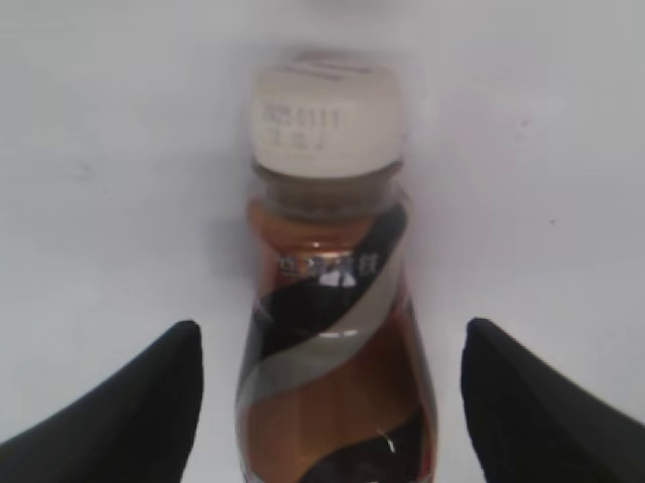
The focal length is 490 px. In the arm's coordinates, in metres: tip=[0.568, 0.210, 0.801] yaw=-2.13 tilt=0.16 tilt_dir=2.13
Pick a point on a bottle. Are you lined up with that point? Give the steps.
Bottle: pixel (335, 403)
Where the gripper would land: (332, 354)
Gap right in the picture ≈ 0.002 m
Gap up in the picture ≈ -0.003 m
Picture right, in the arm's axes = (cos(yaw), sin(yaw)) = (cos(-2.13), sin(-2.13)) = (-0.531, -0.848)
Picture up, in the arm's axes = (-sin(yaw), cos(yaw)) = (0.848, -0.531)
Move = gap right × picture right + gap up × picture up = 0.002 × (-0.531, -0.848) + (-0.003) × (0.848, -0.531) = (-0.004, 0.000) m
Goal = tip + move = (0.568, 0.210) + (-0.004, 0.000) = (0.564, 0.210) m
Length of the move = √((-0.004)² + 0.000²) = 0.004 m
Lined up (within 0.02 m)? 0.004 < 0.02, so yes
